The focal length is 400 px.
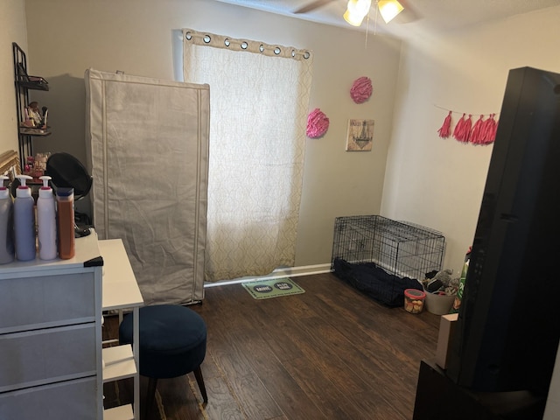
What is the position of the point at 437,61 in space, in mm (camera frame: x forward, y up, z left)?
(3518, 1311, -1396)

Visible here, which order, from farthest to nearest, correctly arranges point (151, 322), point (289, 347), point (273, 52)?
point (273, 52) > point (289, 347) > point (151, 322)

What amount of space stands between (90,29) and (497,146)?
2832 millimetres

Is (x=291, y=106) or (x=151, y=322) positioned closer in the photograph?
(x=151, y=322)

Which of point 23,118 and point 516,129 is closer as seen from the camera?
point 516,129

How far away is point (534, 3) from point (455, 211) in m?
1.59

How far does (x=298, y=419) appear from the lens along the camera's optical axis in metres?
2.02

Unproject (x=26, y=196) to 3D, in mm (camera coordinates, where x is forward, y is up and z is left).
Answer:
(1258, 43, 800)

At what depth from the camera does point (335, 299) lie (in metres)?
3.43

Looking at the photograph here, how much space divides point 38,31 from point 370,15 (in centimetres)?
246

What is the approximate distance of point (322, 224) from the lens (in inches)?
156

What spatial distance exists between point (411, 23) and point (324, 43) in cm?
74

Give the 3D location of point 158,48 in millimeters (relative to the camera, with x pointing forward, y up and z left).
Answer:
(2961, 1201, 901)

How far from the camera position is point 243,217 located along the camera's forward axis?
3.47m

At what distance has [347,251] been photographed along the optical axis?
4.13 m

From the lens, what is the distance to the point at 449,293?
10.4 ft

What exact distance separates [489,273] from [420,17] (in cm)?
292

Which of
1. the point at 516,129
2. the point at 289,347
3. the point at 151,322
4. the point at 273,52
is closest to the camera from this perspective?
the point at 516,129

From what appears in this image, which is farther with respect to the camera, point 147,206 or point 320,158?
point 320,158

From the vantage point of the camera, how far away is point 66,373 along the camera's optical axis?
1394mm

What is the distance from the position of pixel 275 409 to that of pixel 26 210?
5.03 feet

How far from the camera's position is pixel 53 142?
2.79 meters

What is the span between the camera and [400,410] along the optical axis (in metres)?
2.12
